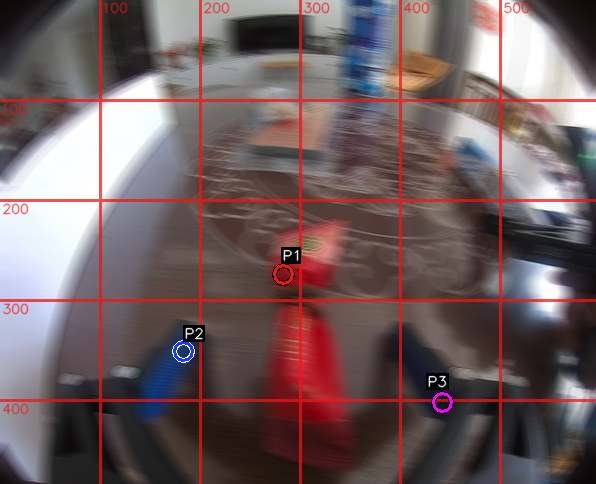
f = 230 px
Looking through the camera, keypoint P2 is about 9.0 centimeters away.
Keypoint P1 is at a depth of 10.8 centimeters.
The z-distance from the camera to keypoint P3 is 5.2 centimeters.
